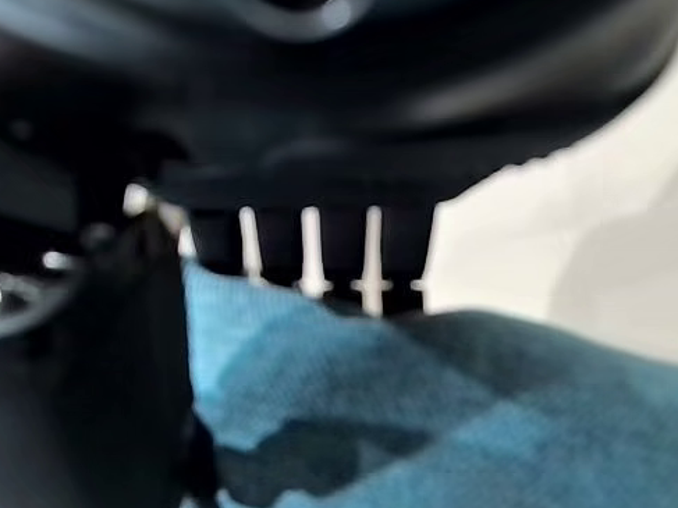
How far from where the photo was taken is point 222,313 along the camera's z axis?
10.9cm

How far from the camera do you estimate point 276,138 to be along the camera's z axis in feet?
0.191

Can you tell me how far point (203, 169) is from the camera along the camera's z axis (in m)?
0.066

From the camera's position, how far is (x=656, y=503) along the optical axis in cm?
7.7

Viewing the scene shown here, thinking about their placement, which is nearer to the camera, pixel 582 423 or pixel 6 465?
pixel 6 465

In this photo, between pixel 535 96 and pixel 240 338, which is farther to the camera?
pixel 240 338

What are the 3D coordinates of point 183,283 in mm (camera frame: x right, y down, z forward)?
(-29, 6, 77)

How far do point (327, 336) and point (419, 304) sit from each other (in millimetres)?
32

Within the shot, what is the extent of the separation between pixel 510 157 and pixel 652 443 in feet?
0.212

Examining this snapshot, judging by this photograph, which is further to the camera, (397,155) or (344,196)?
(344,196)

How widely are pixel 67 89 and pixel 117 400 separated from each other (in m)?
0.044

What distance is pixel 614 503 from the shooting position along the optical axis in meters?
0.077

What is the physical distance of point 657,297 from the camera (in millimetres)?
311

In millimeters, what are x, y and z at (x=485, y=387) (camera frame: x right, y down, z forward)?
(32, 30, 91)

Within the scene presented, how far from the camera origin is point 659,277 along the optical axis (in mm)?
313

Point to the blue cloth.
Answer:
[503, 469]

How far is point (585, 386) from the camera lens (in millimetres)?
90

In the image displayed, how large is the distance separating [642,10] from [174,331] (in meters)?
0.082
